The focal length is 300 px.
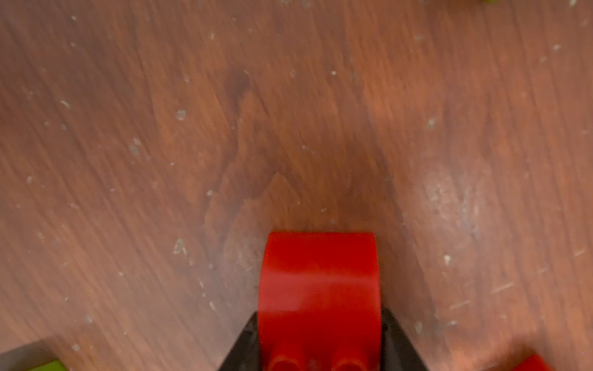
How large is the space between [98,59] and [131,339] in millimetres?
90

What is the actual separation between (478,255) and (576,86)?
5.2 cm

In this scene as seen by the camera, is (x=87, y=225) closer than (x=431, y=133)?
No

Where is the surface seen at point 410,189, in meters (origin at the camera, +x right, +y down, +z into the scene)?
(0.034, 0.001, 0.086)

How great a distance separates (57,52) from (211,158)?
51 millimetres

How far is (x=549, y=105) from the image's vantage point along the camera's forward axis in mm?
74

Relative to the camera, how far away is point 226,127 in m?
0.09

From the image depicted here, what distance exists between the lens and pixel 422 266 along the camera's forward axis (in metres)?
0.09

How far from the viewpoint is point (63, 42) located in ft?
0.29

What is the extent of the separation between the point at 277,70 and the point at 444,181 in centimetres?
5.7

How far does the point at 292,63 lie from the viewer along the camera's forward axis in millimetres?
81

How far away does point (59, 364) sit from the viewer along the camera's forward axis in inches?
4.86

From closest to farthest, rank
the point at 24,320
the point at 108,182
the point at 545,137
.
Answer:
the point at 545,137 → the point at 108,182 → the point at 24,320

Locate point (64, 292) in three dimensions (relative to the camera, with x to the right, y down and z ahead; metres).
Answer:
(-0.080, 0.034, 0.115)

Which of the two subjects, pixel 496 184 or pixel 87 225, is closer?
pixel 496 184

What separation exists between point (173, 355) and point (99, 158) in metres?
0.07

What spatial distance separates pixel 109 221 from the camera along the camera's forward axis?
0.10 metres

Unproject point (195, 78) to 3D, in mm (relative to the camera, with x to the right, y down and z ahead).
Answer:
(-29, -29, 86)

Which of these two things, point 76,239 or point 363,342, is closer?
point 363,342

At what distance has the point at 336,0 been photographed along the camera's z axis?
74mm

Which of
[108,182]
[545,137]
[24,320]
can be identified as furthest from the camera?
[24,320]

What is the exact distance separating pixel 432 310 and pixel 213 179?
8.1 cm

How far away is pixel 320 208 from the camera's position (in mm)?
91
